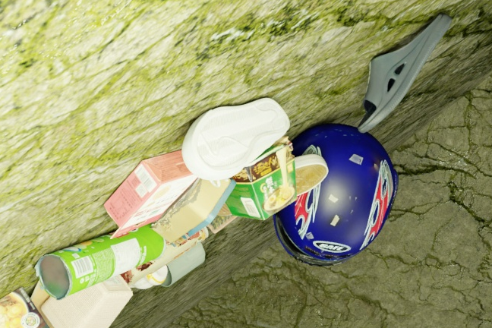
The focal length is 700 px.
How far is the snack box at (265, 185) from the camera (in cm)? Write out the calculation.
Edge pixels: (226, 206), (294, 158)
Physical size across the view ≈ 13.1 cm
Size in the image = √((294 − 226)² + (206 − 158)²) = 83 px
Depth = focal length × physical size / size in the image = 700 × 13.1 / 83 = 110.5 cm
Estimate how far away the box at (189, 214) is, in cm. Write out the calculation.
Edge pixels: (166, 242), (230, 179)
Physical size across the view ≈ 14.0 cm
Size in the image = √((230 − 166)² + (242 − 179)²) = 90 px
Depth = focal length × physical size / size in the image = 700 × 14.0 / 90 = 108.9 cm
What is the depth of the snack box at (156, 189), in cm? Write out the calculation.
Edge pixels: (184, 161), (112, 236)
Physical size across the view ≈ 14.6 cm
Size in the image = √((184 − 112)² + (236 − 161)²) = 104 px
Depth = focal length × physical size / size in the image = 700 × 14.6 / 104 = 98.3 cm
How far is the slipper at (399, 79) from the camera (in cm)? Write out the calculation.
Edge pixels: (438, 15), (362, 132)
Physical size across the view ≈ 25.6 cm
Size in the image = √((438 − 362)² + (132 − 15)²) = 140 px
Depth = focal length × physical size / size in the image = 700 × 25.6 / 140 = 128.0 cm
